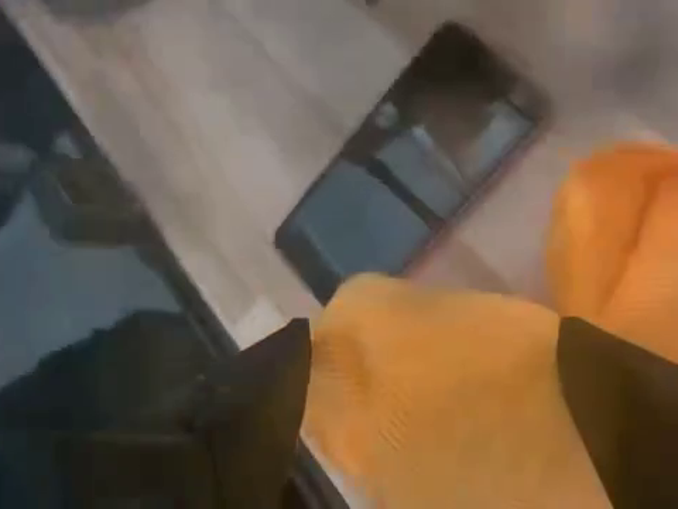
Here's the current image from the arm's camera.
1. real length of the dark phone located at [459, 113], in centimetres?
About 15.4 cm.
2. From the camera, how far is the dark phone located at [459, 113], in centimetres?
About 22.8 cm.
